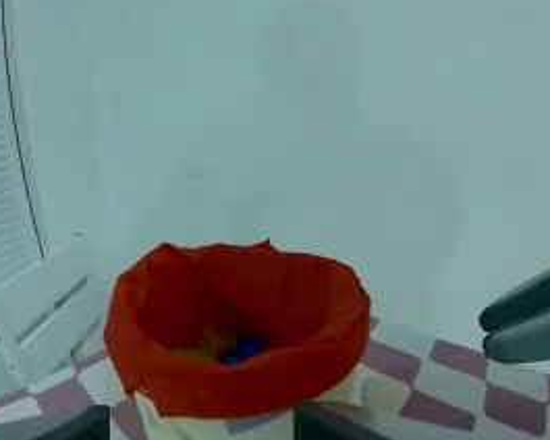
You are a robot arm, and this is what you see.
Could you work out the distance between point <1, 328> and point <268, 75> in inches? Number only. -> 31.5
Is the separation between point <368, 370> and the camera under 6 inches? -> nope
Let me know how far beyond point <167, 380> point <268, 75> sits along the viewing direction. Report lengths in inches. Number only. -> 24.3
